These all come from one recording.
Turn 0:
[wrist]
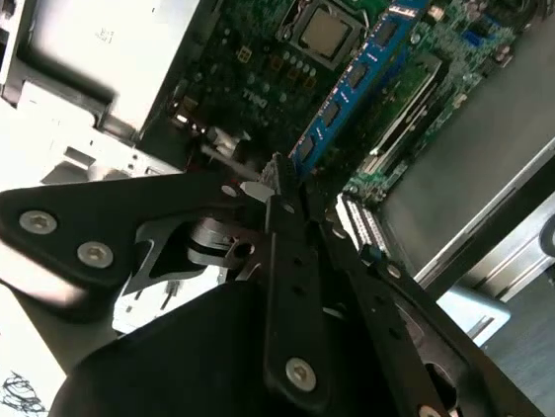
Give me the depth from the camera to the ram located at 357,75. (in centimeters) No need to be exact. 16
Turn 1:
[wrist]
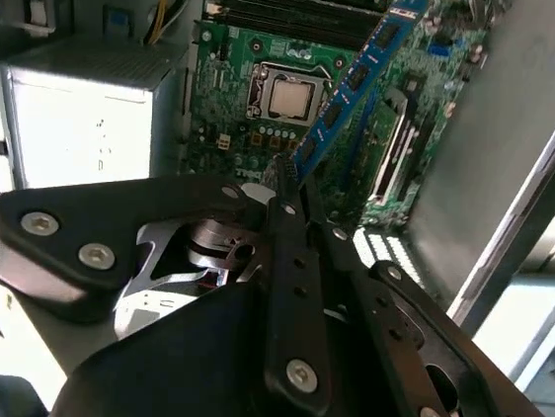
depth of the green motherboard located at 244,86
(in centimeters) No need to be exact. 36
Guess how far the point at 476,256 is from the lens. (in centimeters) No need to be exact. 32
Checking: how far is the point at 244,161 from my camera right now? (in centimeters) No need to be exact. 39
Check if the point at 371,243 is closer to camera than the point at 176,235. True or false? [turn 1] False.
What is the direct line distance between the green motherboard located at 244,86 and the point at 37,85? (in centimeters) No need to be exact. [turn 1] 18
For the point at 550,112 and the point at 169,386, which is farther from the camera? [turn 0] point at 550,112
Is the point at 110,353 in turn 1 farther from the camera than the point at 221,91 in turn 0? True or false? False.
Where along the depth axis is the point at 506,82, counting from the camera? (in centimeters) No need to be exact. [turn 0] 36
